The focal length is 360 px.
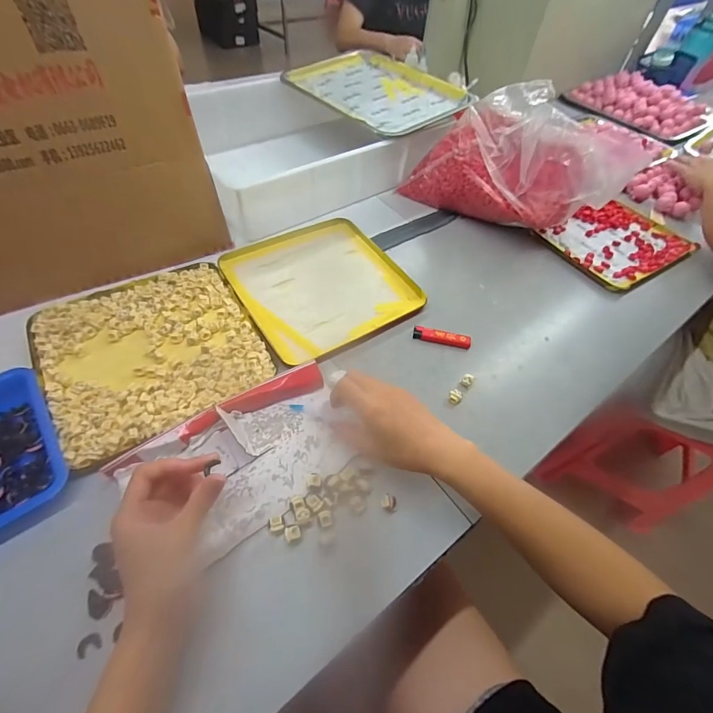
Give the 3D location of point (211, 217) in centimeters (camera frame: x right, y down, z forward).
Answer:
(-22.0, -21.1, 55.0)

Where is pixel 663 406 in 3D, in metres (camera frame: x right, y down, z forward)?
(0.608, 0.100, 0.719)

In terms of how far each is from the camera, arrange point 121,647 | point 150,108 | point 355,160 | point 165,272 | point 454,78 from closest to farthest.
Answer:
1. point 121,647
2. point 150,108
3. point 165,272
4. point 355,160
5. point 454,78

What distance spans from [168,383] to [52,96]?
33.1 cm

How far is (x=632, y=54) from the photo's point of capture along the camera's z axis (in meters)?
1.123

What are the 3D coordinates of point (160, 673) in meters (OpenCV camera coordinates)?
(-0.135, 0.219, 0.251)

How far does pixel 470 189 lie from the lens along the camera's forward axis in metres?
0.617

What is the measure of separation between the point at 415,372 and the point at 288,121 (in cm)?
59.6

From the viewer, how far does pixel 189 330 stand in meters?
0.470

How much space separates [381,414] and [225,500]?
0.584 feet

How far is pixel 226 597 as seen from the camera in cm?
31.4

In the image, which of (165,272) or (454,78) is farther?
(454,78)

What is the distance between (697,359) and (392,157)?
27.40 inches

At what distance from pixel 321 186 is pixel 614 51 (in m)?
1.233

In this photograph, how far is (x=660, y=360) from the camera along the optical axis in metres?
0.712

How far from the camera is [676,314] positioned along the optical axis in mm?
552

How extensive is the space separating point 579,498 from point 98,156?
4.369ft

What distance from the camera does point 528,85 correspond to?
0.577m

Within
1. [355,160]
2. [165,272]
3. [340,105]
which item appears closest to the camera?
[165,272]

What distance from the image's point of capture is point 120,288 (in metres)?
0.493

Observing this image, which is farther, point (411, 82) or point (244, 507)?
point (411, 82)

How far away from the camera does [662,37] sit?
1654 millimetres

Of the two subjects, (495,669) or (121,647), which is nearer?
(121,647)
